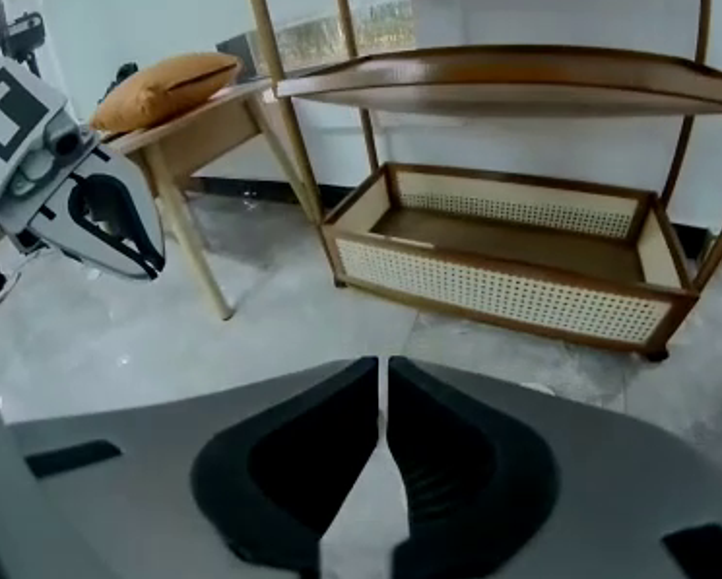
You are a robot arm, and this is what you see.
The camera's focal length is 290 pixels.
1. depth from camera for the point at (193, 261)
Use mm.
610 millimetres.
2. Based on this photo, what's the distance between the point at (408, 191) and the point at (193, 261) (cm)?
55.4 centimetres.
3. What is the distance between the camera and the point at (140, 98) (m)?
0.369 metres.
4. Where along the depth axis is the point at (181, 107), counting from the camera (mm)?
451 millimetres.
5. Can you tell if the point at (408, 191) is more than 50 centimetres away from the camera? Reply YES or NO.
YES.
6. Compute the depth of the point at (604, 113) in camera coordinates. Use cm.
20.6 centimetres.
